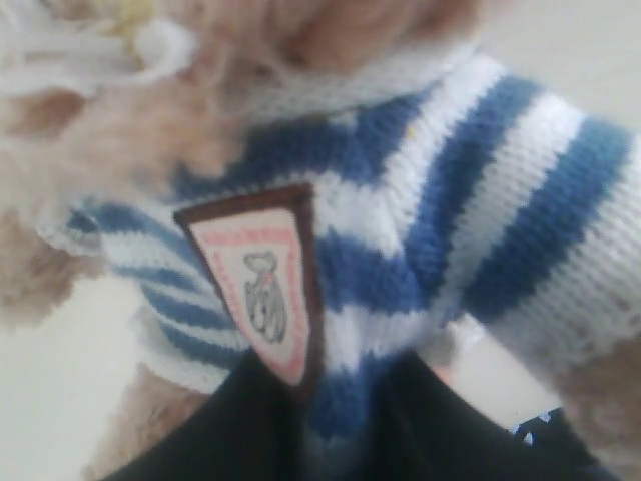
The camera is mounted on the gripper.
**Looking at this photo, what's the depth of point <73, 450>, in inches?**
Around 13.2 in.

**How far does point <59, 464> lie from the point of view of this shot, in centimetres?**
I'd say 34.2 cm.

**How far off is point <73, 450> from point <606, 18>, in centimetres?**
They're about 39.3 cm apart.

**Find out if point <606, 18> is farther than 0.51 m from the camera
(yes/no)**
no

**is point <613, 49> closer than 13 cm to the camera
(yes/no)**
no

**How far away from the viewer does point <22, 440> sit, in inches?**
Roughly 13.2 in from the viewpoint.

